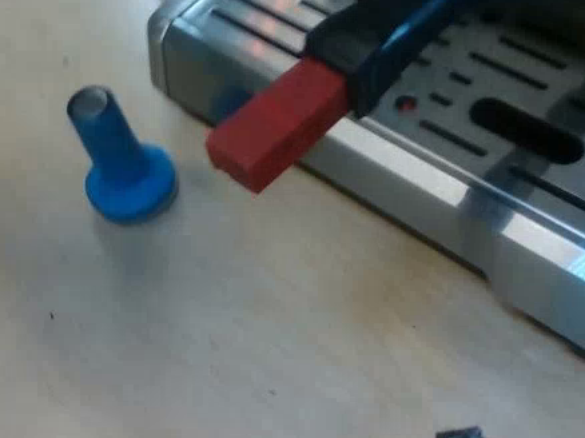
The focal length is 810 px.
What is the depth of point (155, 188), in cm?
44.3
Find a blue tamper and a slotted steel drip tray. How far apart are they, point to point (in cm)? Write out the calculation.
Blue tamper: pixel (131, 180), depth ≈ 44.0 cm
Slotted steel drip tray: pixel (522, 147), depth ≈ 37.2 cm
Gap across the image ≈ 19.1 cm
Depth gap = 44.0 - 37.2 = 6.8 cm
Straight-line distance = sqrt(gap across the image^2 + depth gap^2) = sqrt(19.1^2 + 6.8^2) = 20.3 cm
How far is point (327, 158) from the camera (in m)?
0.408
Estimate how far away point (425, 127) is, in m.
0.380
